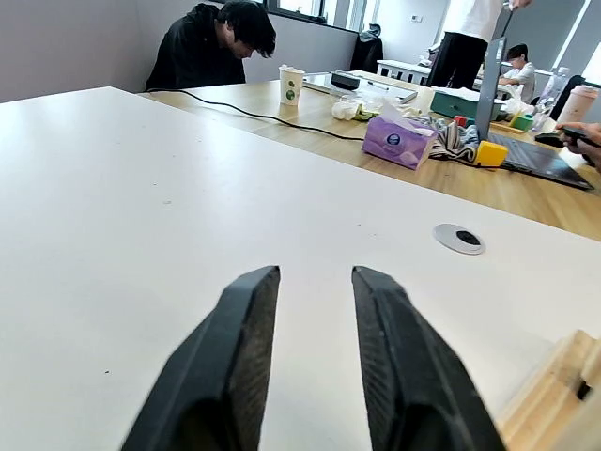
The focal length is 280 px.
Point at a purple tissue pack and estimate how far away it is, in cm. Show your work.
Position in the image: (399, 140)
Edges: (368, 127), (429, 150)
Size in the image = sqrt((429 - 368)^2 + (150 - 127)^2) = 65 px
True size ≈ 11.6 cm
Distance from the camera = focal length * true size / size in the image = 280 * 11.6 / 65 = 50.0 cm
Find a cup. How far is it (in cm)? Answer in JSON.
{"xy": [291, 77], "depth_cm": 71.3}
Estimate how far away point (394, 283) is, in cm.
7.9
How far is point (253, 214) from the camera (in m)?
0.301
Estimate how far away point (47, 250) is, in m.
0.220
